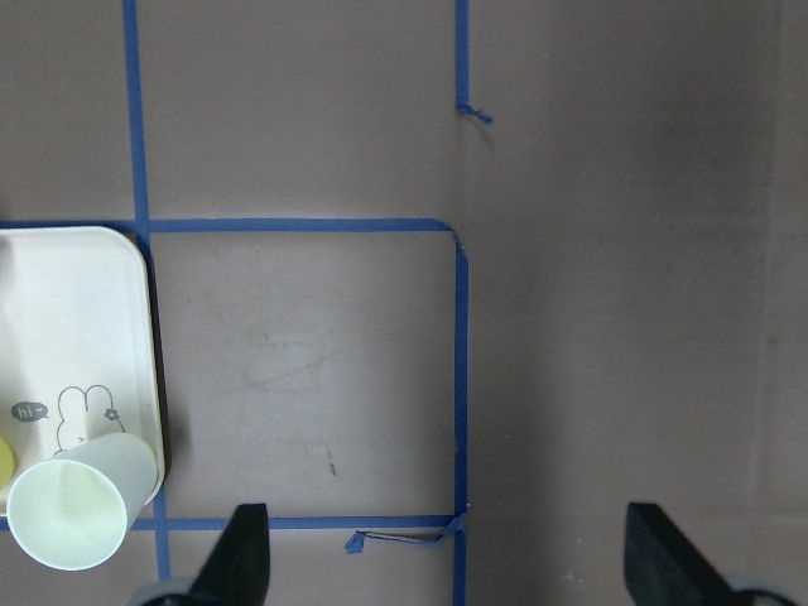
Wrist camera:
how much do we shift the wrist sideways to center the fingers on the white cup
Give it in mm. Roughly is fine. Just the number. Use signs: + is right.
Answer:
-278
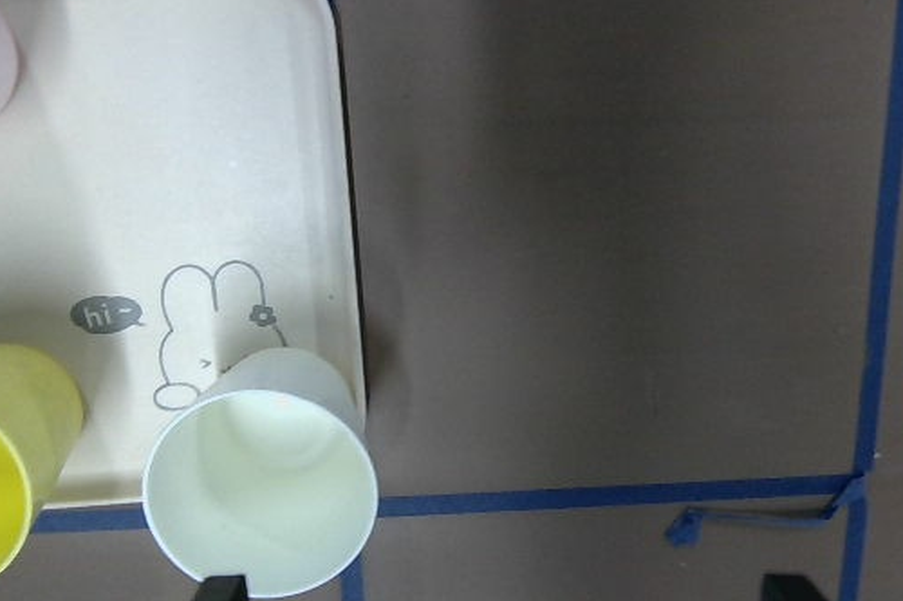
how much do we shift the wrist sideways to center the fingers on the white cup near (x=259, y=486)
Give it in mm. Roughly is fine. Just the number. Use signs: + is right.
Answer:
-86
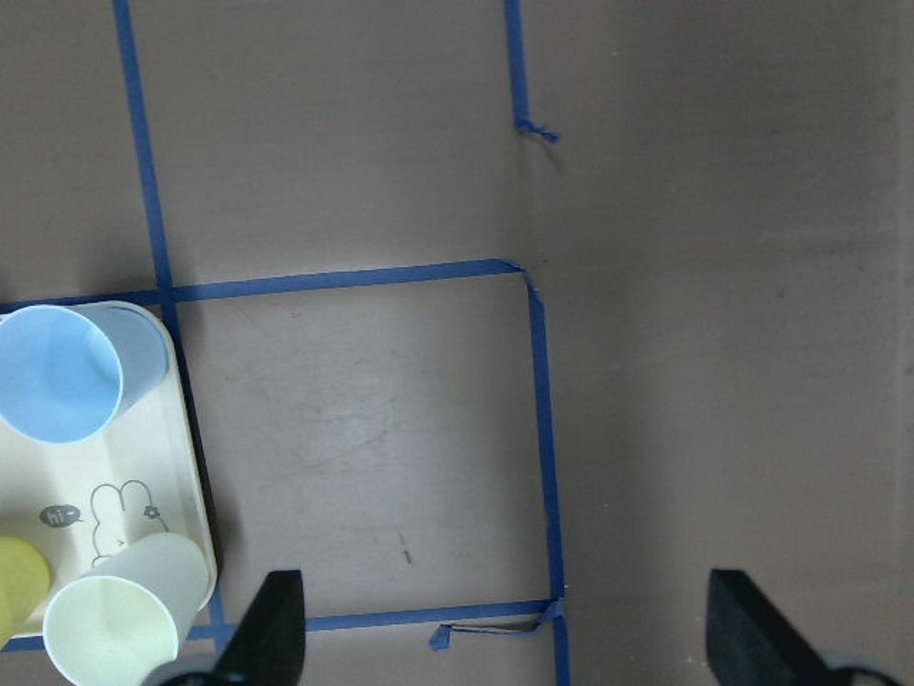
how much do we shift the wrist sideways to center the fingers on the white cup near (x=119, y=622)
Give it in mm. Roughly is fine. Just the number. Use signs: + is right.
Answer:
-238
